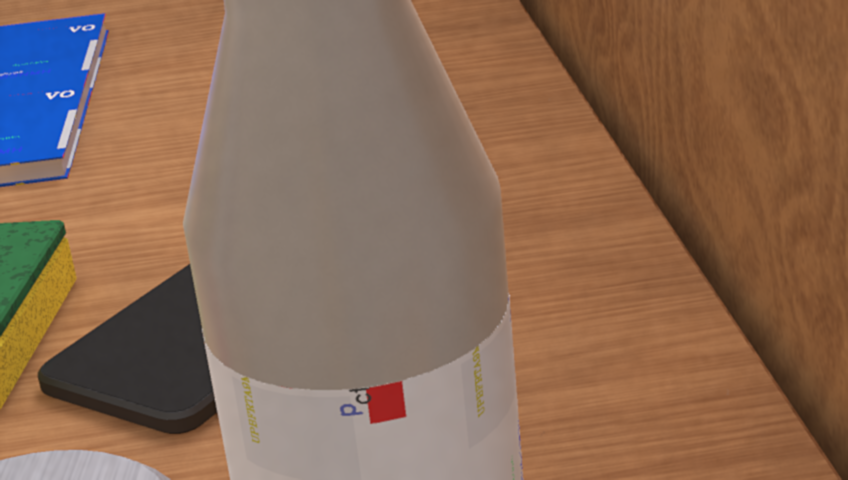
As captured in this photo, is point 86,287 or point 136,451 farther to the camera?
point 86,287

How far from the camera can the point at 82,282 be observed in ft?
1.83

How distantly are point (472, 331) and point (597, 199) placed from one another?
12.68 inches

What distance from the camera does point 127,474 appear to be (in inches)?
14.97

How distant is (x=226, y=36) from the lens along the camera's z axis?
25.3 cm

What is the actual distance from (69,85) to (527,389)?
358mm

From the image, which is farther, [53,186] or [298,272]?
[53,186]

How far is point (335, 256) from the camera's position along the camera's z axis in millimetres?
248

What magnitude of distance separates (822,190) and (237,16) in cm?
22.3

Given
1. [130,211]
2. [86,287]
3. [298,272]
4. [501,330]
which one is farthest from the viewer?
[130,211]

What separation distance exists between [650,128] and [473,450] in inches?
13.69

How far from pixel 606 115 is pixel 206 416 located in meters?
0.29

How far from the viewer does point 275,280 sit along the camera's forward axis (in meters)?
0.25

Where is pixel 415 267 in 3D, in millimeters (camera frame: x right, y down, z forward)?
(-1, 5, 251)

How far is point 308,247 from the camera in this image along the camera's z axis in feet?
0.81

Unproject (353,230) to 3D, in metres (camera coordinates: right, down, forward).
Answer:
(-0.012, -0.002, 0.247)

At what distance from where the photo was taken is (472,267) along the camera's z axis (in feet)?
0.85

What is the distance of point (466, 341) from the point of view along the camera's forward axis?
26.4 centimetres

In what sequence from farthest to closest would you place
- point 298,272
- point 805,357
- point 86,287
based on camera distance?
point 86,287, point 805,357, point 298,272

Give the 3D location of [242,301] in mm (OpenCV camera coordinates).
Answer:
(-32, 11, 257)

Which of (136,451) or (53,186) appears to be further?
(53,186)

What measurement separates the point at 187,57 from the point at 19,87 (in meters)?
0.09

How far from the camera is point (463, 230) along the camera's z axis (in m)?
0.26
